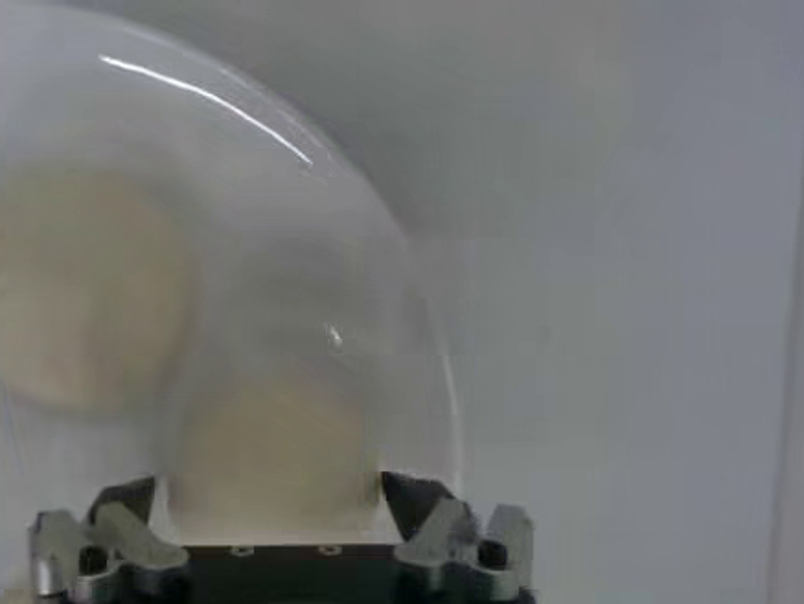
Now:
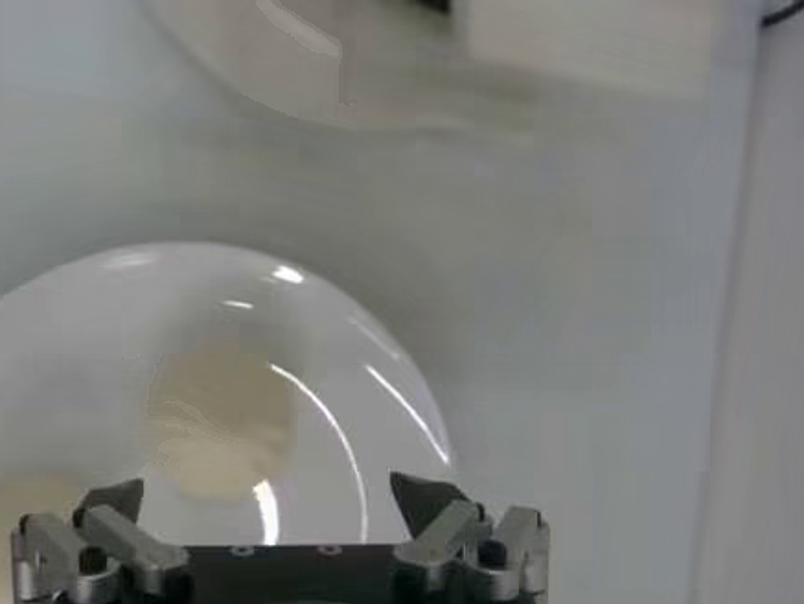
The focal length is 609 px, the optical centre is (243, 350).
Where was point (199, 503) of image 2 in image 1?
[60, 419]
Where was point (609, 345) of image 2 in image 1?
[654, 180]
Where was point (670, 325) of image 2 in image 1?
[736, 151]
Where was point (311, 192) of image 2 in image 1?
out of view
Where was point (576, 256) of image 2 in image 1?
[602, 54]
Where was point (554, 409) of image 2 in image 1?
[581, 272]
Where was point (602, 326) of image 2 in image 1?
[642, 154]
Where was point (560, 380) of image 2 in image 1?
[587, 230]
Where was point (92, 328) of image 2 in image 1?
out of view
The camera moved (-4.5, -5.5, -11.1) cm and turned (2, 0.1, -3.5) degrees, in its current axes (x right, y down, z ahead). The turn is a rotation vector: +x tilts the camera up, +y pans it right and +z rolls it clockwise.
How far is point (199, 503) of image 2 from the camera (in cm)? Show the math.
In image 1: (60, 419)
Lens distortion: small
Without the rotation = (60, 419) rotated by (-2, -0.1, 3.5) degrees = (54, 429)
Disparity in x = 54 - 199 = -145 px
Pixels from centre = 54 - 243 = -189 px
Depth = (focal length · move right - pixels from centre · move ahead) / disparity = (609 · (-4.5) - (-189) · (-11.1)) / (-145) = (-2740.5 - 2097.9) / (-145) = -4838.4 / (-145) = 33.4 cm
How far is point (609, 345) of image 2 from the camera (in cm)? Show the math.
In image 1: (654, 180)
Lens distortion: small
Without the rotation = (654, 180) rotated by (-2, -0.1, 3.5) degrees = (658, 228)
Disparity in y = 228 - 345 = -117 px
Pixels from centre = 228 - 350 = -122 px
Depth = (focal length · move down - pixels from centre · move ahead) / disparity = (609 · (-5.5) - (-122) · (-11.1)) / (-117) = (-3349.5 - 1354.2) / (-117) = -4703.7 / (-117) = 40.2 cm
